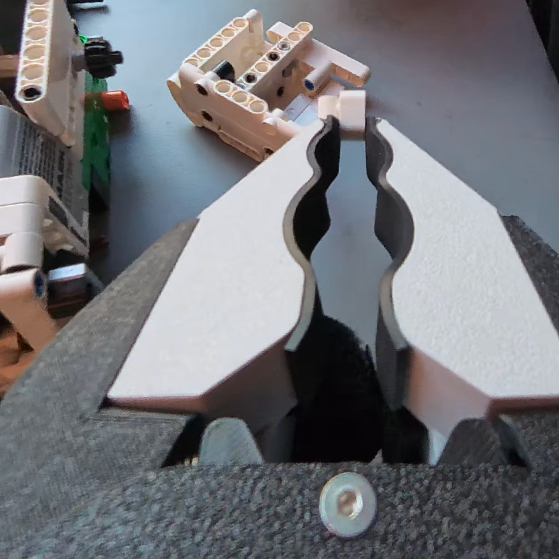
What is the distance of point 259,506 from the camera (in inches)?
2.24

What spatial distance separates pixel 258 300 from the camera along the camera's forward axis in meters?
0.082

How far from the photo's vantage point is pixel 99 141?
0.621 ft

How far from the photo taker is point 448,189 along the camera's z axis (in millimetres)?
99

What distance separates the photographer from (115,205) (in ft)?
0.641

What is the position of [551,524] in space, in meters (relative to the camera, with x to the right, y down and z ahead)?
(0.028, 0.024, 0.051)

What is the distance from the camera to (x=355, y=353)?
17.3cm

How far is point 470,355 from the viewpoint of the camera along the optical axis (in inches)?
2.74

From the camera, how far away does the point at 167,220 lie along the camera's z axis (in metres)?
0.193

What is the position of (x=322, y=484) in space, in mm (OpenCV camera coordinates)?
(6, 21, 57)

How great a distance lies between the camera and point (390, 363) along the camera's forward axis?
0.078 meters
